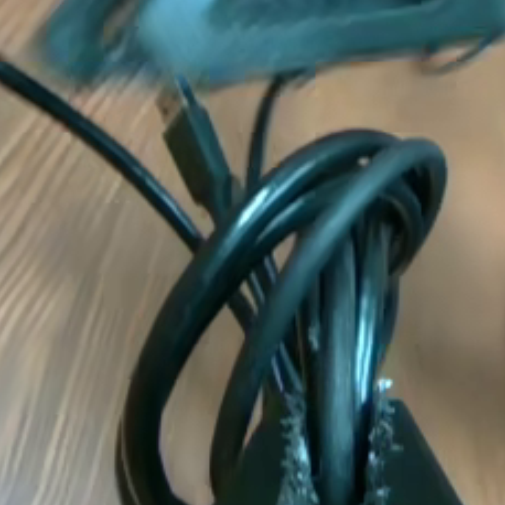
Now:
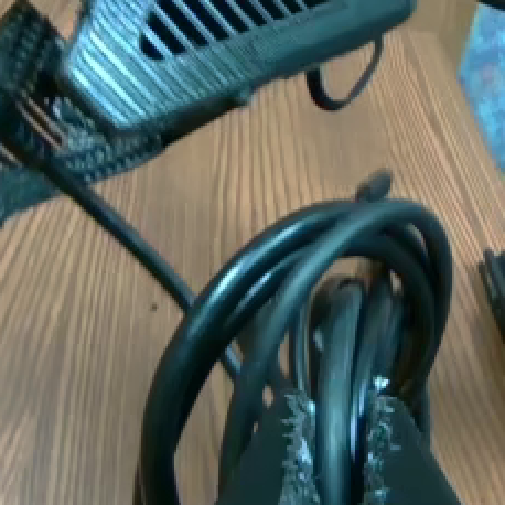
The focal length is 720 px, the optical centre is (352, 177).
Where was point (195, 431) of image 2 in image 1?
[222, 340]
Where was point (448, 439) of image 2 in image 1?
[462, 415]
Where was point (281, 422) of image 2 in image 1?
on the gripper
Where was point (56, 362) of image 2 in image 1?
[103, 239]
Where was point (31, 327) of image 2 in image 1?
[86, 199]
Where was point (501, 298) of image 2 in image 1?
out of view
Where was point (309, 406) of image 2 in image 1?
on the gripper
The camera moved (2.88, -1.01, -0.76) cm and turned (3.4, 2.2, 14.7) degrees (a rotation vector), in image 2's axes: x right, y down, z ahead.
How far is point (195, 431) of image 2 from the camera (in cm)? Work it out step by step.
Same point in image 1: (222, 340)
Lens distortion: small
Corrected for the turn = (222, 340) rotated by (-3.4, -2.2, -14.7) degrees = (244, 418)
Disparity in x = 244 - 195 = 49 px
Pixels from centre = 244 - 352 = -108 px
Depth = (focal length * move right - pixels from centre * move ahead) / disparity = (720 * 2.88 - (-108) * (-0.76)) / 49 = (2073.6 - 82.08) / 49 = 1991.52 / 49 = 40.6 cm
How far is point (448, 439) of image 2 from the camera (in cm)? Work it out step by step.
Same point in image 1: (462, 415)
Lens distortion: small
Corrected for the turn = (462, 415) rotated by (-3.4, -2.2, -14.7) degrees = (499, 428)
Disparity in x = 499 - 448 = 51 px
Pixels from centre = 499 - 352 = 147 px
Depth = (focal length * move right - pixels from centre * move ahead) / disparity = (720 * 2.88 - 147 * (-0.76)) / 51 = (2073.6 - (-111.72)) / 51 = 2185.32 / 51 = 42.8 cm
